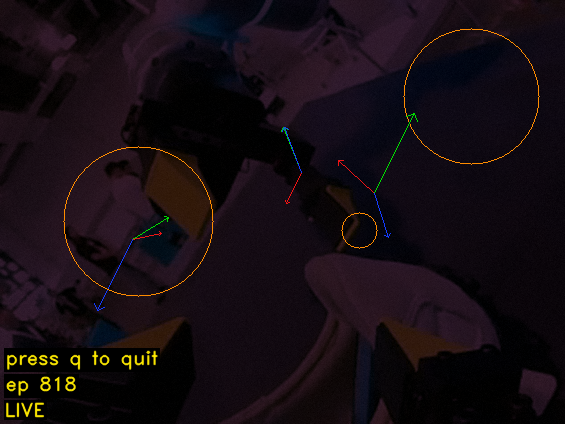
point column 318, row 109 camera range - 804 mm.
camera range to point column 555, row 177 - 194 mm.
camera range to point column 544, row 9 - 1412 mm.
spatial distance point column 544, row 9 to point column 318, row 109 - 1652 mm.
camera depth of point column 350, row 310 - 127 mm.
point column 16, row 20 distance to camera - 4179 mm.
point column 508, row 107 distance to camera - 269 mm.
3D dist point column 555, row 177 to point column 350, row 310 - 173 mm.
